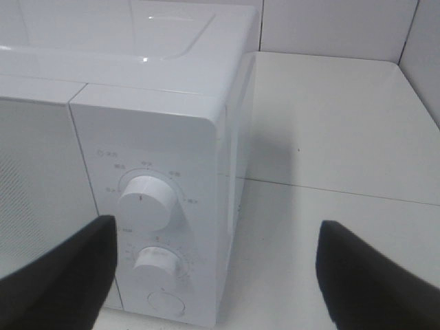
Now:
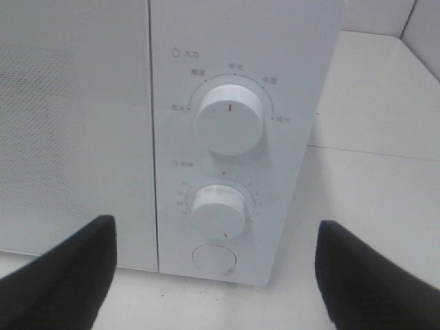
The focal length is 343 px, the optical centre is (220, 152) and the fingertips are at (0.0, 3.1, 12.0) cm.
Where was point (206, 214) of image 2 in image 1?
[143, 273]
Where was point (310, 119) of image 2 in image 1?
[213, 200]
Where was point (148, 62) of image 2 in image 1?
[83, 158]
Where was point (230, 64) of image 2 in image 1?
[142, 162]
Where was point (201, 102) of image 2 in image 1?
[125, 187]
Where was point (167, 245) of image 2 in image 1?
[126, 290]
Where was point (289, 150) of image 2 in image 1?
[204, 224]
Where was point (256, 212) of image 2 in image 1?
[191, 268]
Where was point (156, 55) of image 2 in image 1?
[86, 154]
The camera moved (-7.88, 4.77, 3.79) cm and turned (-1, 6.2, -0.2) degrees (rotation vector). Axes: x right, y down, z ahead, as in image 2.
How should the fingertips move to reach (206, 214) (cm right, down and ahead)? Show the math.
Match in image 1: (143, 273)
Lens distortion: small
Without the rotation = (143, 273) rotated by (1, -6.2, 0.2) degrees = (103, 270)
Disparity in x = 103 - 206 = -103 px
Pixels from centre = 103 - 220 = -117 px
Depth = (focal length · move right - pixels from centre · move ahead) / disparity = (343 · (-7.88) - (-117) · 3.79) / (-103) = (-2702.84 - (-443.43)) / (-103) = -2259.41 / (-103) = 21.9 cm
Right of the camera = (x - centre x) · depth / focal length = (206 - 220) · 21.9 / 343 = -0.9 cm
Down from the camera = (y - centre y) · depth / focal length = (214 - 152) · 21.9 / 343 = 4.0 cm
From the fingertips = (right, down, depth) - fingertips = (-0.9, 4.0, 21.9) - (0.0, 3.1, 12.0) = (-0.9, 0.9, 9.9) cm
Between the fingers? no
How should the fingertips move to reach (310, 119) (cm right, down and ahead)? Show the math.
Match in image 1: (213, 200)
Lens distortion: small
Without the rotation = (213, 200) rotated by (1, -6.2, 0.2) degrees = (176, 194)
Disparity in x = 176 - 310 = -134 px
Pixels from centre = 176 - 220 = -44 px
Depth = (focal length · move right - pixels from centre · move ahead) / disparity = (343 · (-7.88) - (-44) · 3.79) / (-134) = (-2702.84 - (-166.76)) / (-134) = -2536.08 / (-134) = 18.9 cm
Right of the camera = (x - centre x) · depth / focal length = (310 - 220) · 18.9 / 343 = 5.0 cm
Down from the camera = (y - centre y) · depth / focal length = (119 - 152) · 18.9 / 343 = -1.8 cm
From the fingertips = (right, down, depth) - fingertips = (5.0, -1.8, 18.9) - (0.0, 3.1, 12.0) = (5.0, -4.9, 6.9) cm
Between the fingers? no
